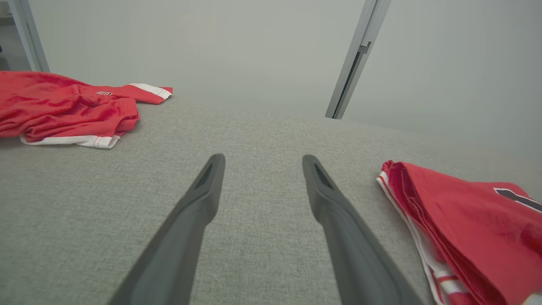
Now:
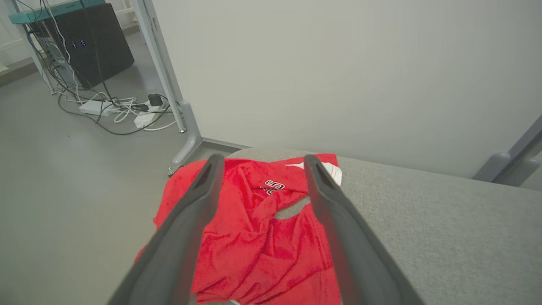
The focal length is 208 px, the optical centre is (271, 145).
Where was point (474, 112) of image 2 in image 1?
[297, 81]
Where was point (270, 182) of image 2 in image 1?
[101, 92]
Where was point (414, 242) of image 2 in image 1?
[206, 119]
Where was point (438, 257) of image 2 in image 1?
[218, 124]
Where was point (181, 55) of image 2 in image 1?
[47, 23]
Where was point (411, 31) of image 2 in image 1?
[244, 15]
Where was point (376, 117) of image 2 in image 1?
[233, 87]
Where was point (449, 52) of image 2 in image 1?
[271, 33]
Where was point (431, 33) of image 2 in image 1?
[256, 18]
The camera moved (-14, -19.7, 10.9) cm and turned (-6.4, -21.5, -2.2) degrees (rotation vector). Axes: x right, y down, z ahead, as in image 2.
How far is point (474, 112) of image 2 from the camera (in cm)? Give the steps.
Same point in image 1: (297, 81)
Lens distortion: too large to triangulate
Estimated depth ≈ 46.6 cm
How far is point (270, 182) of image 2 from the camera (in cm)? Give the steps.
Same point in image 1: (101, 92)
Lens distortion: small
Without the rotation = (101, 92) rotated by (6.4, 21.5, 2.2) degrees = (203, 75)
Shift in y = 75 − 182 = -107 px
Pixels from centre = 75 − 145 = -70 px
Depth = (focal length × move down − pixels from centre × move ahead) / shift = (208 × (-19.7) − (-70) × 10.9) / (-107) = (-4097.6 − (-763)) / (-107) = -3334.6 / (-107) = 31.2 cm
